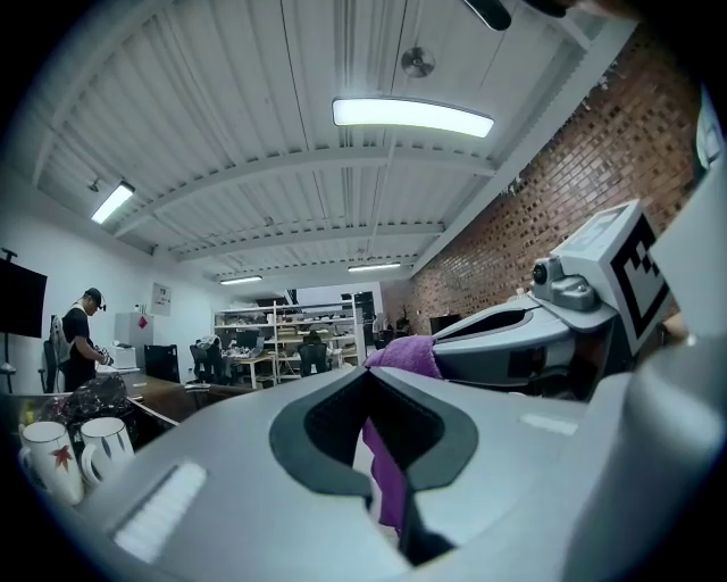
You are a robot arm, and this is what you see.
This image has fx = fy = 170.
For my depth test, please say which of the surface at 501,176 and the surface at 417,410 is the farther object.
The surface at 501,176.
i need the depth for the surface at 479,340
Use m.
0.092 meters.
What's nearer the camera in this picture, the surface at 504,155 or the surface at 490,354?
The surface at 490,354.
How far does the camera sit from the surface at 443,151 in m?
1.850 meters.
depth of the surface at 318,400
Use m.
0.063 meters.
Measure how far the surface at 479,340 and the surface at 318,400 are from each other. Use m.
0.096 meters.
